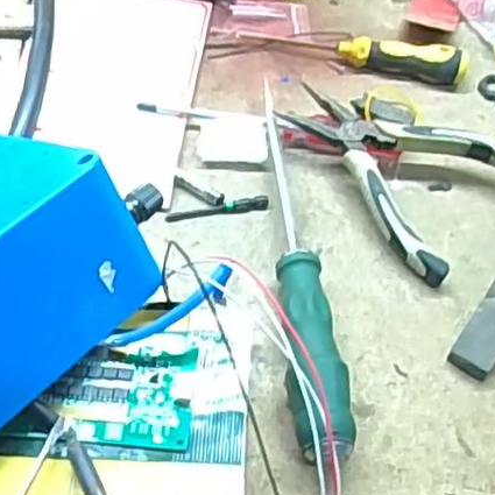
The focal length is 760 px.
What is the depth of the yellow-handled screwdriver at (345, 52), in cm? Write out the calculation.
Edge pixels: (238, 37), (469, 60)
True size across the view ~ 16.1 cm
Size in the image = sqrt((469 - 238)**2 + (60 - 37)**2) = 232 px
Distance = focal length * true size / size in the image = 760 * 16.1 / 232 = 52.7 cm
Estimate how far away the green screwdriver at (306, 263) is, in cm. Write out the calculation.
Edge pixels: (266, 81), (315, 463)
True size across the view ~ 21.8 cm
Size in the image = sqrt((315 - 266)**2 + (463 - 81)**2) = 385 px
Distance = focal length * true size / size in the image = 760 * 21.8 / 385 = 43.0 cm
